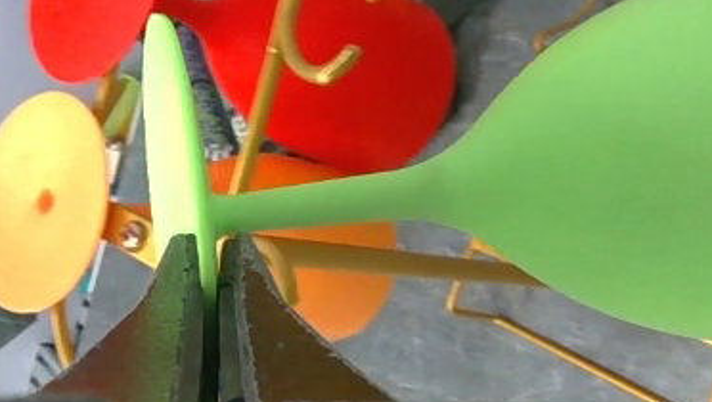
* **point 374,297 z distance from camera:** 376 mm.
* **depth reading for point 663,303:** 163 mm.
* **point 471,173 distance from lens:** 161 mm.
* **estimated depth of point 584,186:** 155 mm.
* **Distance (point 705,154, point 584,186):** 20 mm.
* **farther item, point 705,154 vs point 374,94:** Point 374,94.
* **dist point 471,173 to point 374,94:** 191 mm.
